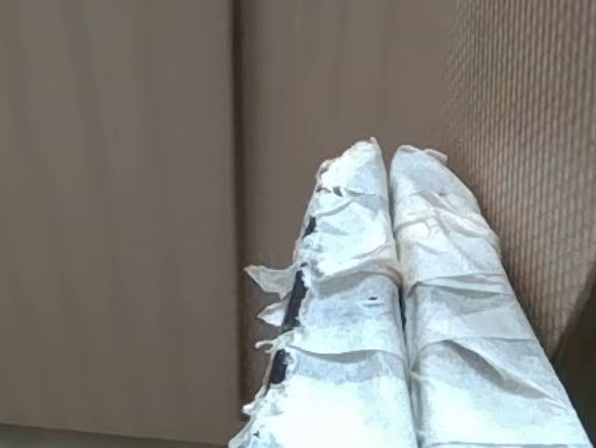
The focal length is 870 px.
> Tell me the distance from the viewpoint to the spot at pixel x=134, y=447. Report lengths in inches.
38.4
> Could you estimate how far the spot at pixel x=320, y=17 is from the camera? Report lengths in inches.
19.9
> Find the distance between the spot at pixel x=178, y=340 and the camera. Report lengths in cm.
78.7
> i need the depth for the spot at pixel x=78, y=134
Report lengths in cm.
59.3
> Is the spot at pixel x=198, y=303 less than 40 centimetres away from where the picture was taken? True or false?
False
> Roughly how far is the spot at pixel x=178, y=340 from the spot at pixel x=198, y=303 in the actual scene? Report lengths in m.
0.065
